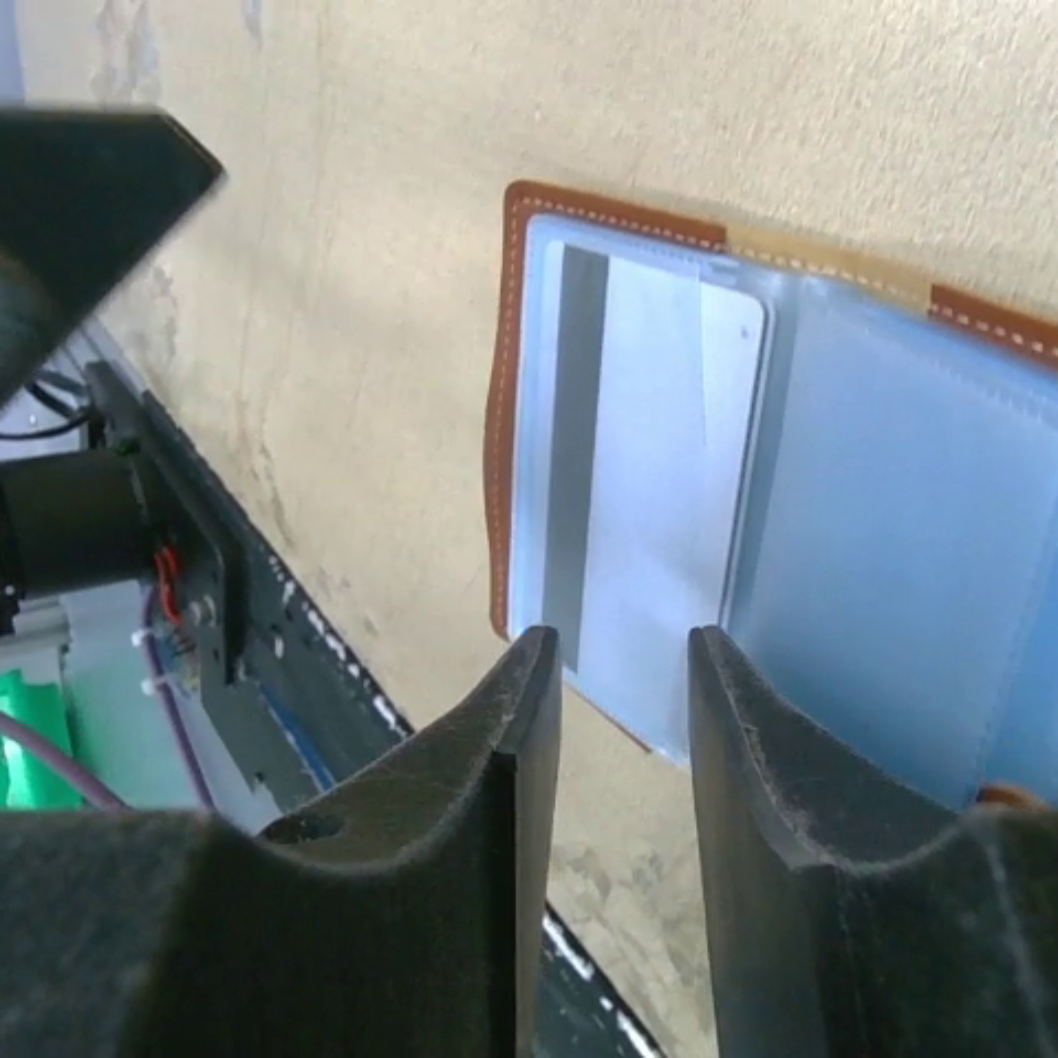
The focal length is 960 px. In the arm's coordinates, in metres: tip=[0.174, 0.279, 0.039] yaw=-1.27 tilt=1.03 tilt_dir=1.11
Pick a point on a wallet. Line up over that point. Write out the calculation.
Wallet: at (1021, 534)
Spot straight below the gripper: (760, 602)
Gap right in the picture ≈ 0.055 m
Gap up in the picture ≈ 0.027 m
Picture right, in the arm's axes = (cos(yaw), sin(yaw)) = (cos(-1.27), sin(-1.27)) = (0.296, -0.955)
Picture up, in the arm's axes = (-sin(yaw), cos(yaw)) = (0.955, 0.296)
Move = gap right × picture right + gap up × picture up = 0.055 × (0.296, -0.955) + 0.027 × (0.955, 0.296) = (0.042, -0.045) m
Target = tip + move = (0.174, 0.279) + (0.042, -0.045) = (0.216, 0.234) m
Distance to move = √(0.042² + (-0.045)²) = 0.062 m
Lined up to begin with (within 0.02 m)? 0.062 ≥ 0.02, so no
